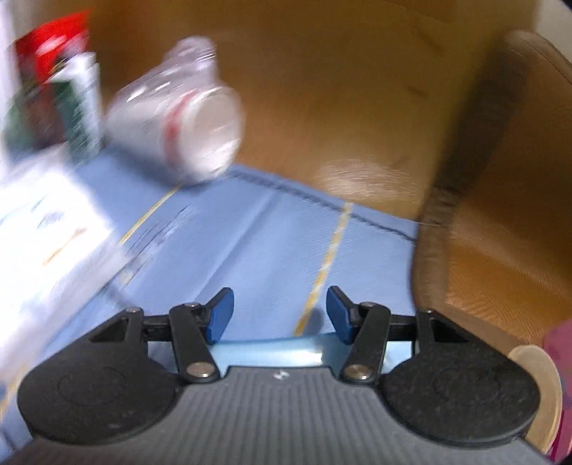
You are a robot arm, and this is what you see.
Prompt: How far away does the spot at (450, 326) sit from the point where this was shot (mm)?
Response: 70 millimeters from the camera.

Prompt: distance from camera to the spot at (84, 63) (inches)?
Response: I'd say 8.0 inches.

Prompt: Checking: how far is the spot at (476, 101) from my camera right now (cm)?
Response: Maybe 17.7 centimeters.

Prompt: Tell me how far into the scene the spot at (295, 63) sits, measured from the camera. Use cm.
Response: Close to 23.2 centimeters.

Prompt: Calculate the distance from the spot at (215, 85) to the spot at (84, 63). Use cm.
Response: It's about 17.5 centimeters.

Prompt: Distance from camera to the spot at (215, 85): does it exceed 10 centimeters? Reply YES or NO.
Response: YES.

